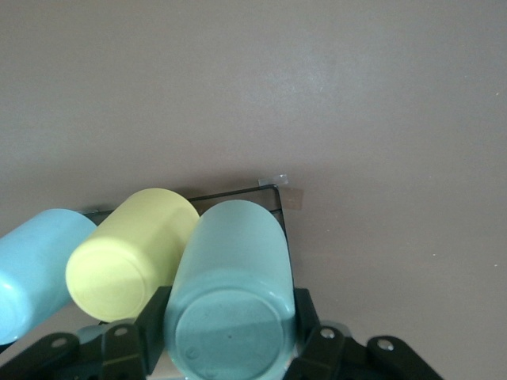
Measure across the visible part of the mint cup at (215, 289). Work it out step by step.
Actual size ≈ 5.2 cm
Edge pixels: (172, 289), (293, 289)
Apparent size = 293 - 172 = 121 px
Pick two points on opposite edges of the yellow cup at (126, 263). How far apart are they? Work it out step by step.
Actual size ≈ 10.4 cm
Edge pixels: (81, 309), (188, 202)
Apparent size = √((188 - 81)² + (309 - 202)²) = 151 px
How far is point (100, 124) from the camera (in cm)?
32.2
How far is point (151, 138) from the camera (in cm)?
32.3
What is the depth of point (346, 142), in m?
0.318
